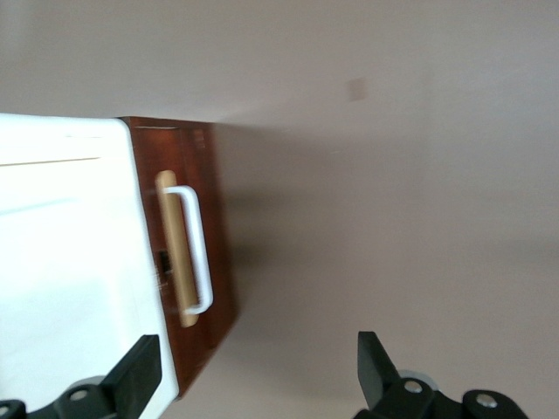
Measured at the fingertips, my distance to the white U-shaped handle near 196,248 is 29 cm.
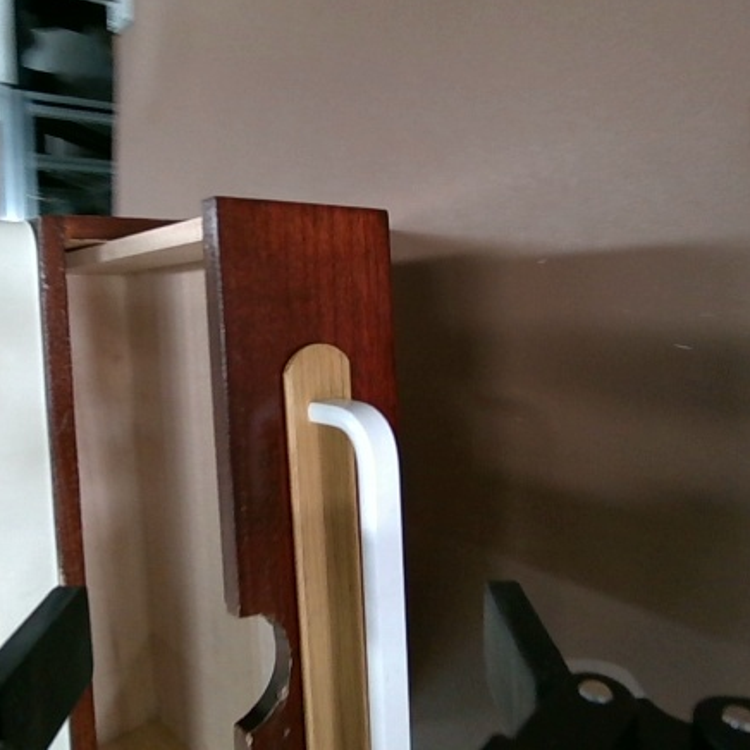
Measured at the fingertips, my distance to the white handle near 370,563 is 6 cm.
